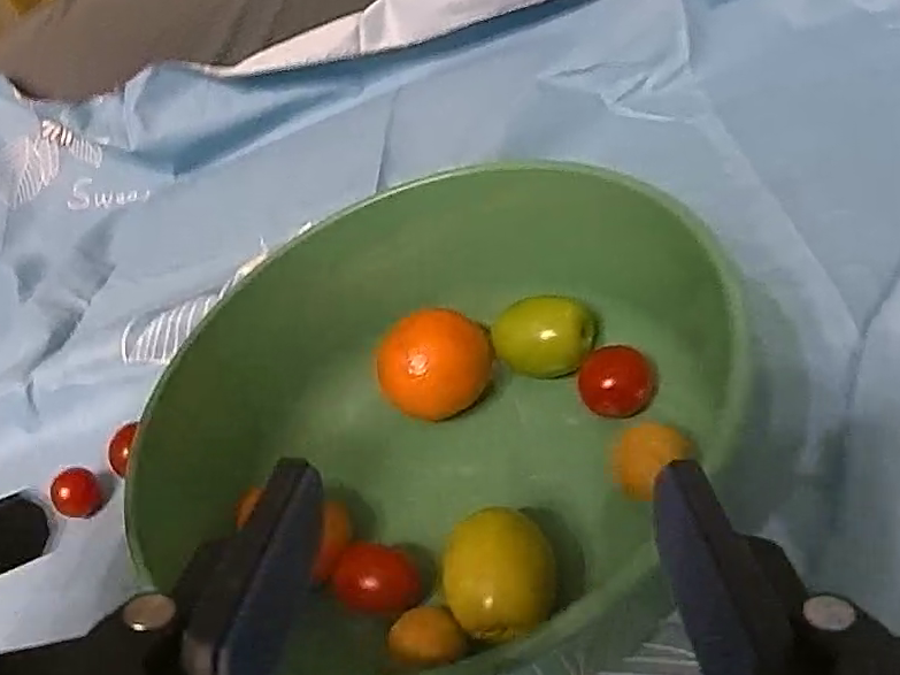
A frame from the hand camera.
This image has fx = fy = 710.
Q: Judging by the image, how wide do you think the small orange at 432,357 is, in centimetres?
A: The small orange at 432,357: about 4.6 centimeters.
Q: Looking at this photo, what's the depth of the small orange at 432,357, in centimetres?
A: I'd estimate 26.9 centimeters.
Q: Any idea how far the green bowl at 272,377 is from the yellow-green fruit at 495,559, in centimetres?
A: 13.4 centimeters
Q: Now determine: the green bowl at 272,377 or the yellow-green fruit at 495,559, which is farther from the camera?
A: The green bowl is further away.
